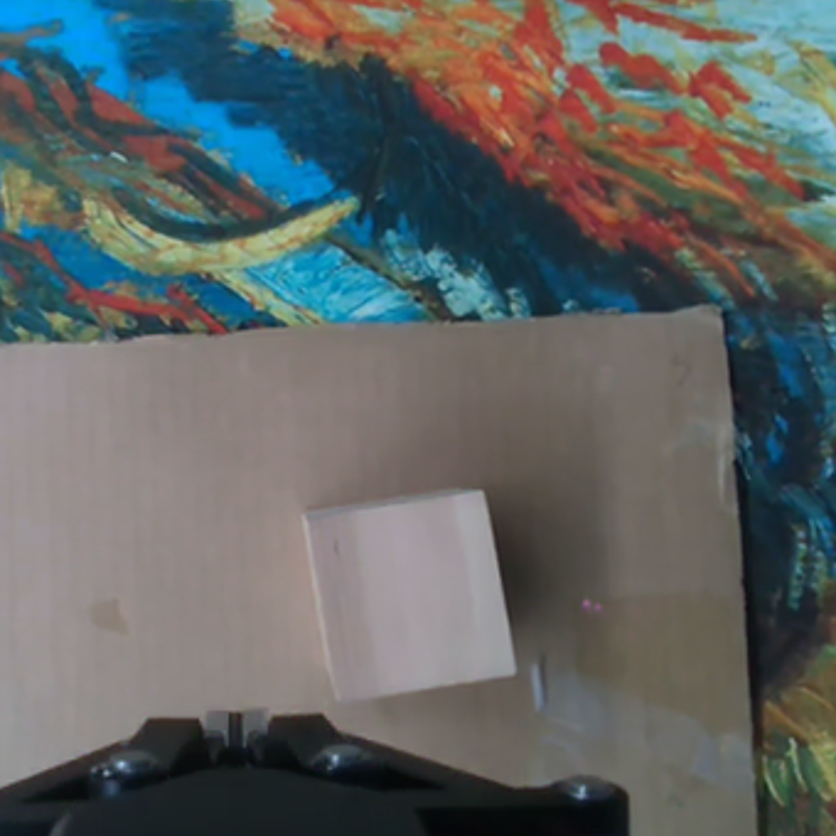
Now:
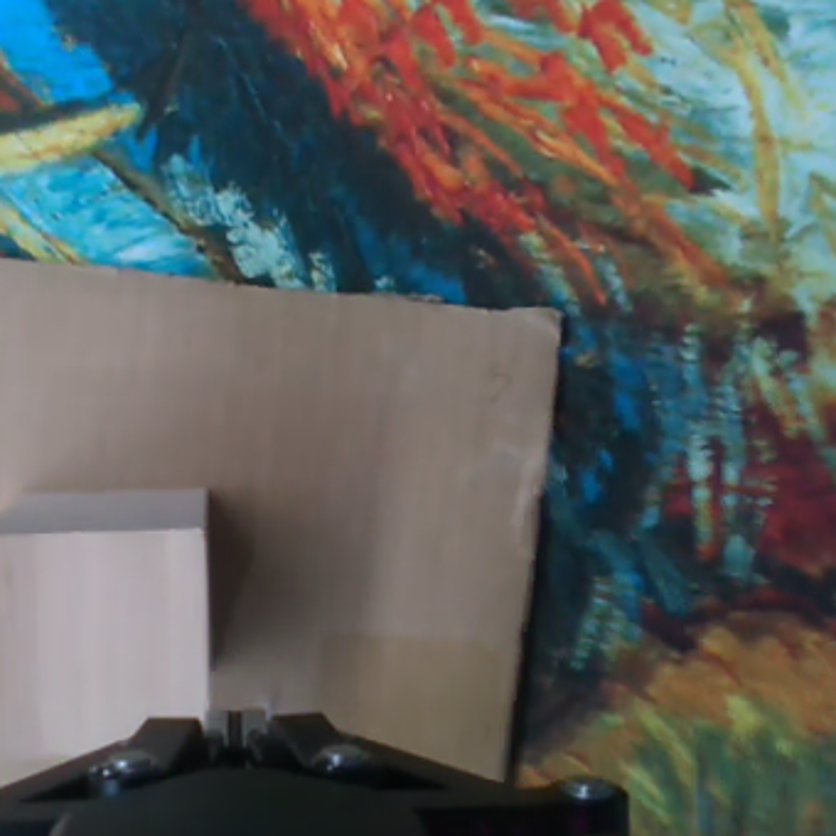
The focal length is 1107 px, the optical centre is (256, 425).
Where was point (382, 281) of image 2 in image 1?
[568, 303]
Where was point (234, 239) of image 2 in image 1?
[444, 287]
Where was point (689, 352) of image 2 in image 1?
[831, 326]
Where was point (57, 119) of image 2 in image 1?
[295, 217]
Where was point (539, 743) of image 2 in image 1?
[775, 680]
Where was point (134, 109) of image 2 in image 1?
[352, 201]
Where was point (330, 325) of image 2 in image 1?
[532, 344]
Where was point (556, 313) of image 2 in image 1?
[717, 308]
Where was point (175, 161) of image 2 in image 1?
[389, 234]
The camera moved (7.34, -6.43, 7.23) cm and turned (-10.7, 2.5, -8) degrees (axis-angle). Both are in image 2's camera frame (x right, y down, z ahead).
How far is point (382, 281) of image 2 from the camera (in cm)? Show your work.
Same point in image 1: (568, 303)
Lens distortion: small
Corrected for the turn = (568, 303) rotated by (10.7, -2.5, 8) degrees = (555, 133)
Shift in x = 555 - 382 = 173 px
Pixels from centre = 555 - 256 = 299 px
Depth = (focal length · move right - pixels from centre · move ahead) / shift = (1107 · 7.34 - 299 · 7.23) / 173 = (8125.38 - 2161.77) / 173 = 5963.61 / 173 = 34.5 cm
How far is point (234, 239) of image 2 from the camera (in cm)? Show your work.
Same point in image 1: (444, 287)
Lens distortion: small
Corrected for the turn = (444, 287) rotated by (10.7, -2.5, 8) degrees = (434, 98)
Shift in x = 434 - 234 = 200 px
Pixels from centre = 434 - 256 = 178 px
Depth = (focal length · move right - pixels from centre · move ahead) / shift = (1107 · 7.34 - 178 · 7.23) / 200 = (8125.38 - 1286.94) / 200 = 6838.44 / 200 = 34.2 cm
